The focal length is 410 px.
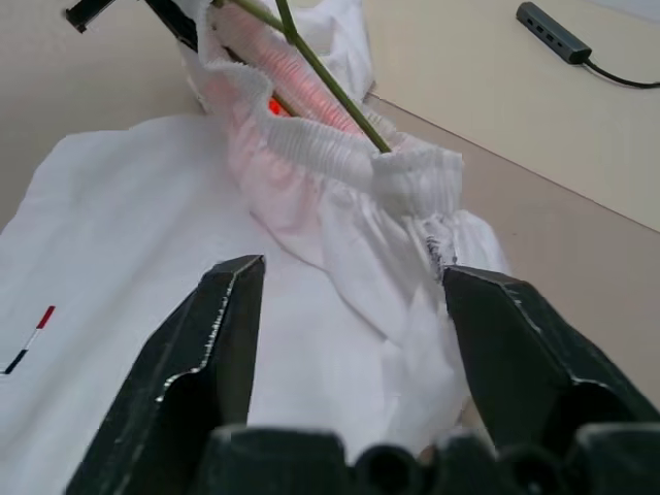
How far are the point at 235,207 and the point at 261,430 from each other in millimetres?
217

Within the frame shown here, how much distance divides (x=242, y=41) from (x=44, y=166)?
17.8 cm

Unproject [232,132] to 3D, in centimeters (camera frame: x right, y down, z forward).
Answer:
(-5.7, -7.0, 24.9)

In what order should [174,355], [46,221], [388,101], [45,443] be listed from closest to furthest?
[174,355] < [45,443] < [46,221] < [388,101]

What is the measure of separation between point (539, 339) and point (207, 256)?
206 mm

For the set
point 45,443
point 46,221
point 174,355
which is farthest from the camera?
point 46,221

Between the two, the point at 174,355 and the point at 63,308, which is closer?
the point at 174,355

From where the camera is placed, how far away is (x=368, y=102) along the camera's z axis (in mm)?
359

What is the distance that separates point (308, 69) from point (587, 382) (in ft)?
0.694

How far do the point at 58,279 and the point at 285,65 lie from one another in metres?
0.181

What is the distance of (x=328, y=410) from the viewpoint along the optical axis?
7.32 inches

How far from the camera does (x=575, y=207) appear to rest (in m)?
0.301

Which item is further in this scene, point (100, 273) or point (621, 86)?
point (621, 86)

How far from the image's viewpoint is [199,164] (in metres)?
0.288

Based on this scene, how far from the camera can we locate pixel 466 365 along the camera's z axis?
88 mm

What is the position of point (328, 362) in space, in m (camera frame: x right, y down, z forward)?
(0.002, 0.056, 0.197)

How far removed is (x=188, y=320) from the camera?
66 mm

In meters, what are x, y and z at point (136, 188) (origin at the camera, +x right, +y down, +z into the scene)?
(-0.128, -0.040, 0.276)

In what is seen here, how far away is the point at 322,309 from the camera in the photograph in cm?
20.4

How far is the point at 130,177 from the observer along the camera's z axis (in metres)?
0.281

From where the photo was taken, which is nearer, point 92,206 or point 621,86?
point 92,206

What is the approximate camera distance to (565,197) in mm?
307

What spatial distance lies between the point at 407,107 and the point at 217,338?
1.114 feet
